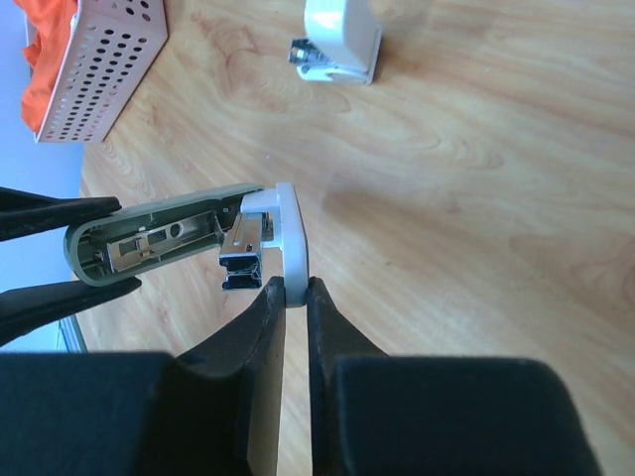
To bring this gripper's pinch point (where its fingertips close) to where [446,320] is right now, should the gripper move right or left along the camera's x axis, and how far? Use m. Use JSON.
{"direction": "right", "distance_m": 0.069}

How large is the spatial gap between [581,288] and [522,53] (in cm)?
9.6

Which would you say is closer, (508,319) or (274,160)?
(508,319)

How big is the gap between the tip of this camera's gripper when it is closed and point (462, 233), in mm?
81

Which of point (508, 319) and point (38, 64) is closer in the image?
point (508, 319)

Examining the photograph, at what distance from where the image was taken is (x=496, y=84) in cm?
16.3

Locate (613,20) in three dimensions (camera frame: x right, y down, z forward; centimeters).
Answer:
(10.4, -7.5, 13.3)

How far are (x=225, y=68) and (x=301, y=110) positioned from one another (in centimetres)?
11.0

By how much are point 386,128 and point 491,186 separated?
0.065 meters

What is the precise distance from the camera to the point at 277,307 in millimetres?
111

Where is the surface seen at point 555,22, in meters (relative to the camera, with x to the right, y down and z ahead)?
(0.092, -0.082, 0.146)

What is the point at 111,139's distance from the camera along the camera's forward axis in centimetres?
55.4

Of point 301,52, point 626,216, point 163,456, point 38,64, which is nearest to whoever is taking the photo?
point 163,456

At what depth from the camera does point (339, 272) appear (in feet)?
0.762

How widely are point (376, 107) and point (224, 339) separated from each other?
0.535 ft

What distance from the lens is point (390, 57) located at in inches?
7.93

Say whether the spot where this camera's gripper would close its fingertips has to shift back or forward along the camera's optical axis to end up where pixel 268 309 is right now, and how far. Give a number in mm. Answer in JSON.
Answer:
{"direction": "back", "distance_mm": 43}

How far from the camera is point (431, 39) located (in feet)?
0.604

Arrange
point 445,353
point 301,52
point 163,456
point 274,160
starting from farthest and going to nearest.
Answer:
point 274,160 → point 301,52 → point 445,353 → point 163,456

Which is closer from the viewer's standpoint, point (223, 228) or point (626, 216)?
point (626, 216)

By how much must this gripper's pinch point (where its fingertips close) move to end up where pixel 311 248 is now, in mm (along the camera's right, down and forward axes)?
(4, -11, 101)

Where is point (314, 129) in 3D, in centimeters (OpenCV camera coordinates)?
(0.0, -6.7, 24.5)

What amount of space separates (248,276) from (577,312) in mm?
123

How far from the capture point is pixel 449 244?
180 mm

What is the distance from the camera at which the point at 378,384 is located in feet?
0.104

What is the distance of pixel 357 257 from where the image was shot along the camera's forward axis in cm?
22.1

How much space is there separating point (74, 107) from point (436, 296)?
0.494 m
